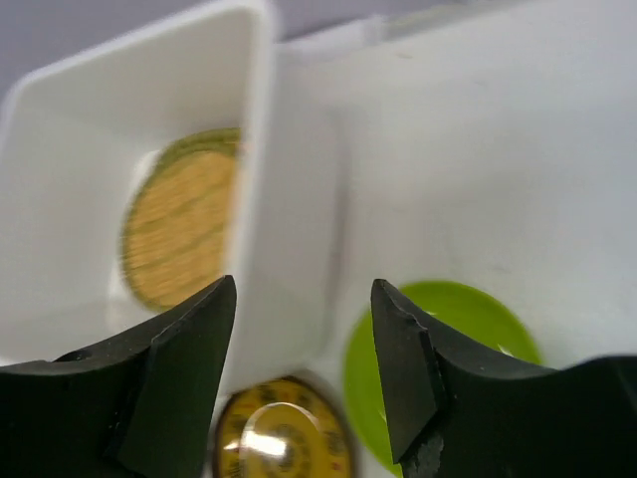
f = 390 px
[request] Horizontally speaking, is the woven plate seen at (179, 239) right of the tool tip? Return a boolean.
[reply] false
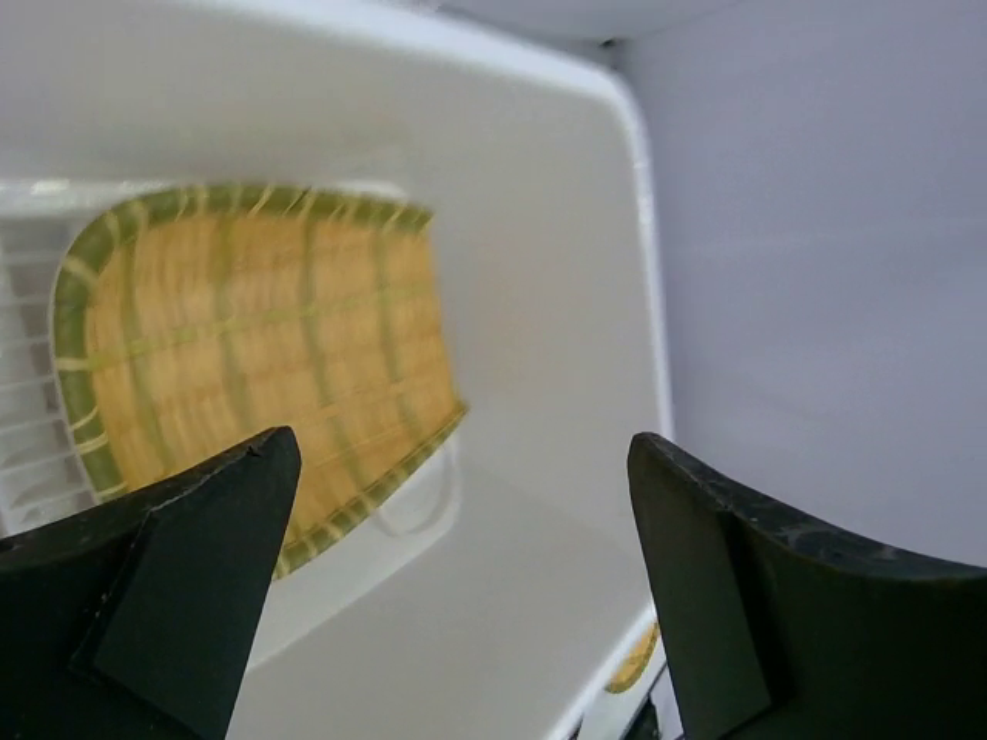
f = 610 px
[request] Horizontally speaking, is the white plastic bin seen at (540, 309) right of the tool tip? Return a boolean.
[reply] true
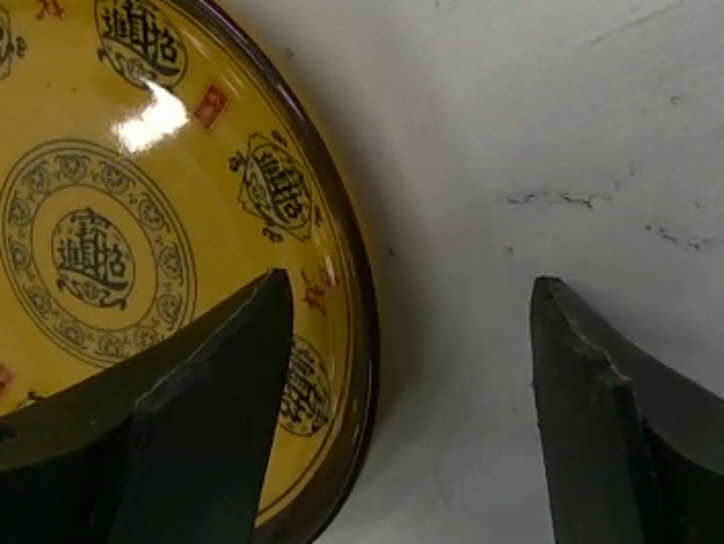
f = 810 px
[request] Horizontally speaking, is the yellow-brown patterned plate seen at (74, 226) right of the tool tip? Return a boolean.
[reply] false
